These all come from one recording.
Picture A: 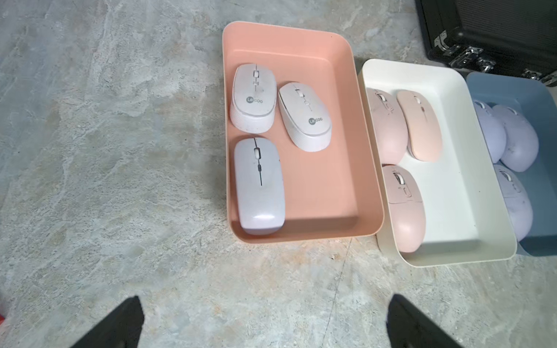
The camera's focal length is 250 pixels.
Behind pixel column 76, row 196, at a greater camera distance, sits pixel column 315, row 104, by 7.4 centimeters.
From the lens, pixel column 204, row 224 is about 28.0 centimeters away.
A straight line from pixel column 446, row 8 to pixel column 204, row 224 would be 50.8 centimeters long.
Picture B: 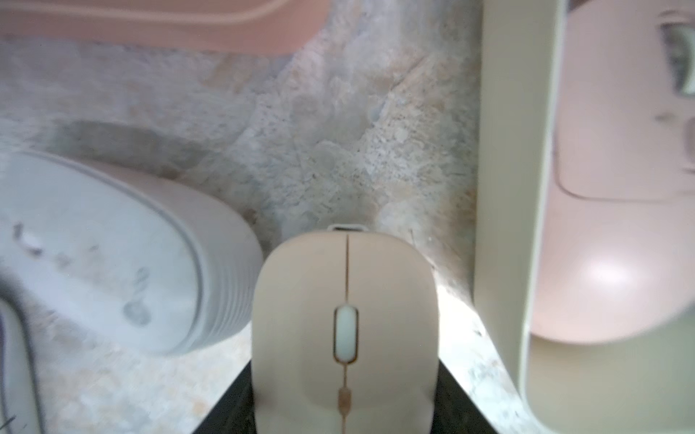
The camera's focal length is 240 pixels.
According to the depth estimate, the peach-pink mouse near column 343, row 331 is 6.7 centimeters from the camera.
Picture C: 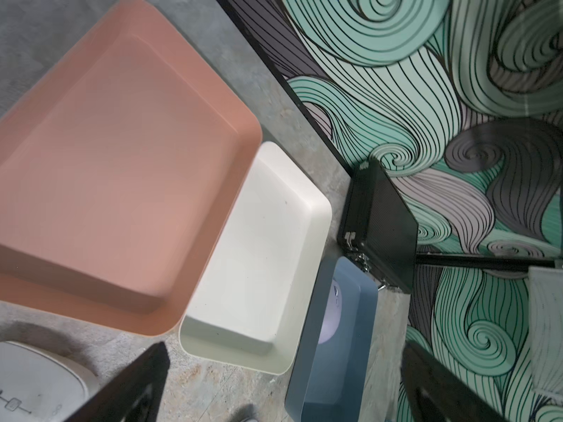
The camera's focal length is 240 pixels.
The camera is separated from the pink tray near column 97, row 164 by 23.4 centimeters.
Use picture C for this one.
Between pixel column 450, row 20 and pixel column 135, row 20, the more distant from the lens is pixel column 450, row 20.
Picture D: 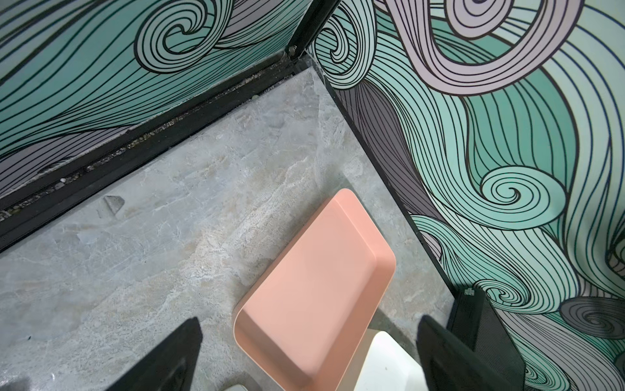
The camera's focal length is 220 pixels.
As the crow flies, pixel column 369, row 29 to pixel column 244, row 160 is 30.1 centimeters.
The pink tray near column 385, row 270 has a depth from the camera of 42.0 centimeters.
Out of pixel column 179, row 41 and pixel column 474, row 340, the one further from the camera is pixel column 474, row 340.
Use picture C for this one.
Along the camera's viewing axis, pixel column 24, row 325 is 19.4 centimeters out.
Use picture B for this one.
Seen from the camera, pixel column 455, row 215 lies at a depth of 9.9 centimeters.
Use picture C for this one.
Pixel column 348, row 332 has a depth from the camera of 50.6 centimeters.
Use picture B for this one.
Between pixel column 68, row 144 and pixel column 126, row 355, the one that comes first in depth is pixel column 68, row 144.
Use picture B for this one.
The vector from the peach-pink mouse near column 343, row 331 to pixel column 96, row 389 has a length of 15.4 centimeters.
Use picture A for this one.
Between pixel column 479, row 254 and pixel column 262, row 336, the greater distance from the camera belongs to pixel column 479, row 254.
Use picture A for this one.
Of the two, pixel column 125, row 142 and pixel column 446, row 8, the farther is pixel column 446, row 8.
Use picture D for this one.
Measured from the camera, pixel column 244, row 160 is 33.7 centimeters away.
